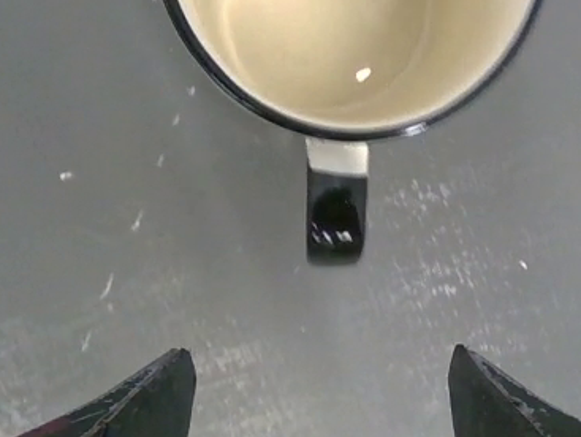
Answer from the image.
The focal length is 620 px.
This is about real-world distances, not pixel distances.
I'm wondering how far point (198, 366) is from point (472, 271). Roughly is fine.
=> about 11 centimeters
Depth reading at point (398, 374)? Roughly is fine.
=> about 24 centimeters
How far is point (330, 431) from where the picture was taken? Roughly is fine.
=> about 24 centimeters
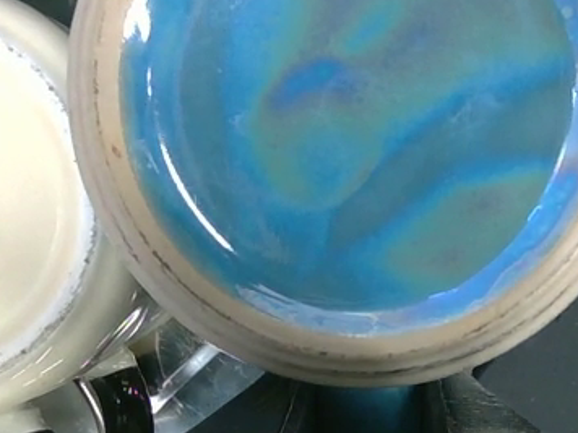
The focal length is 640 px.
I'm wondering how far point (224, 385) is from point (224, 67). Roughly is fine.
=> about 14 centimeters
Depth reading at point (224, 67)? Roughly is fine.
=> about 9 centimeters
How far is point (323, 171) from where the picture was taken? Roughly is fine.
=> about 9 centimeters
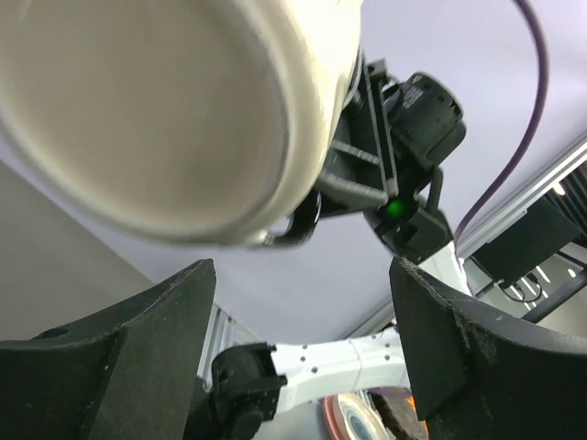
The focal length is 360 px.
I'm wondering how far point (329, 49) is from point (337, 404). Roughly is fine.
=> about 82 centimeters
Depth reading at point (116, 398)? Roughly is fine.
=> about 7 centimeters
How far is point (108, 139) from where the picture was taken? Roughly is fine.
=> about 8 centimeters
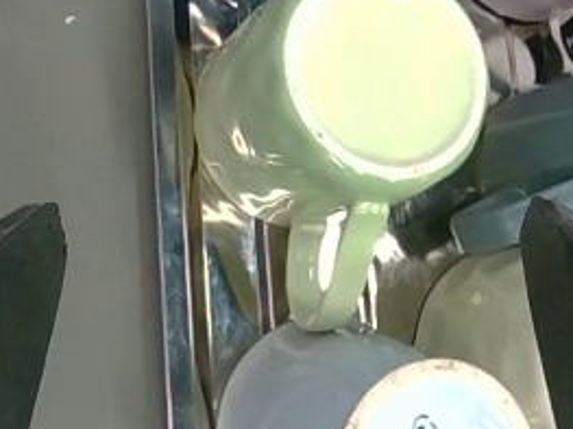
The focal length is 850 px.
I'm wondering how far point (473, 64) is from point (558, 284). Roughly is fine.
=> about 16 centimeters
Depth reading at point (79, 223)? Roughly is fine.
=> about 32 centimeters
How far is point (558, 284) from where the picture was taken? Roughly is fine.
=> about 13 centimeters
